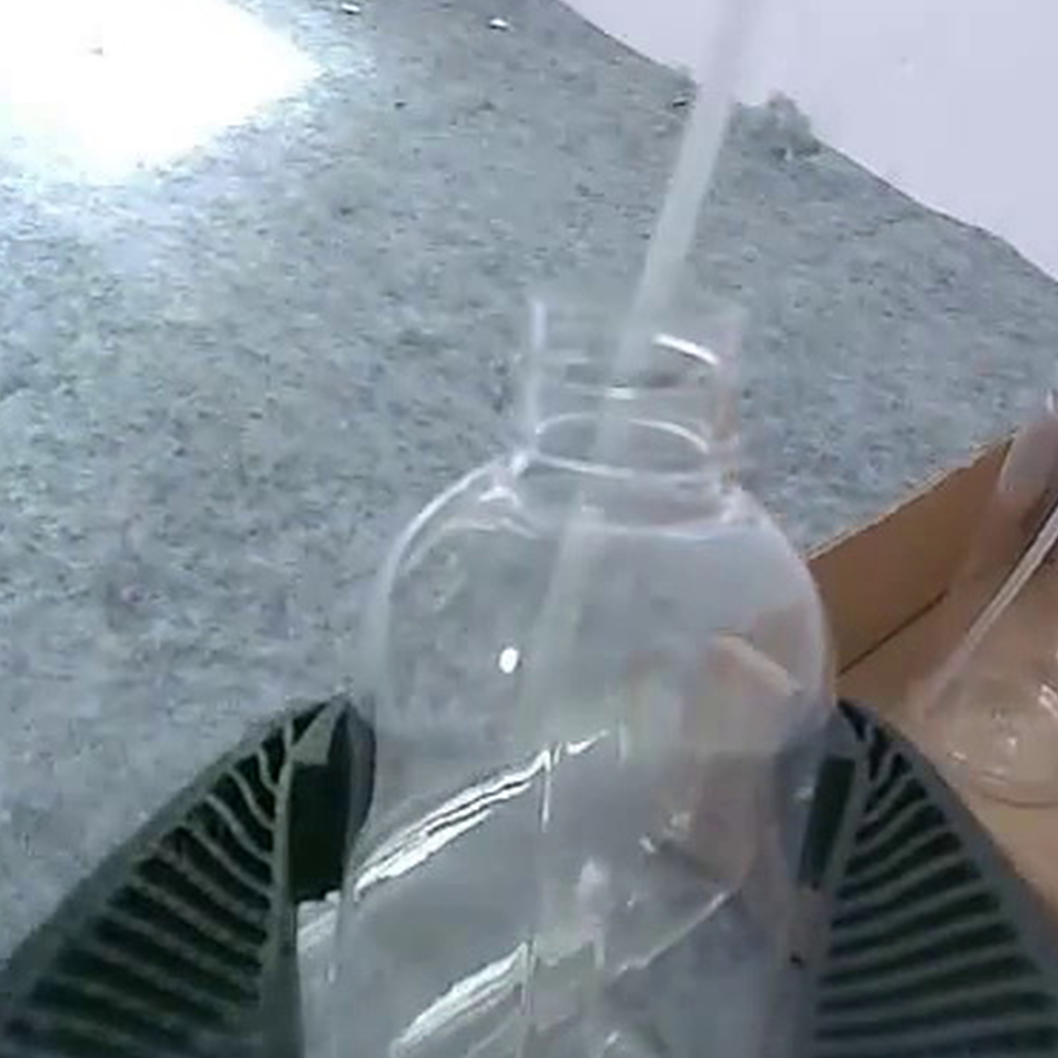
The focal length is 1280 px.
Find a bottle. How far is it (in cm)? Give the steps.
Location: (568, 911)
Endpoints: (360, 704), (818, 760)
Apparent size = √((818 − 360)² + (760 − 704)²) = 461 px
Physical size ≈ 4.3 cm
Depth = focal length × physical size / apparent size = 1280 × 4.3 / 461 = 11.9 cm
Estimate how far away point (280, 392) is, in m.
0.34
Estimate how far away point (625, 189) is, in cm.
47.7
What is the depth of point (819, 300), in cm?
43.1
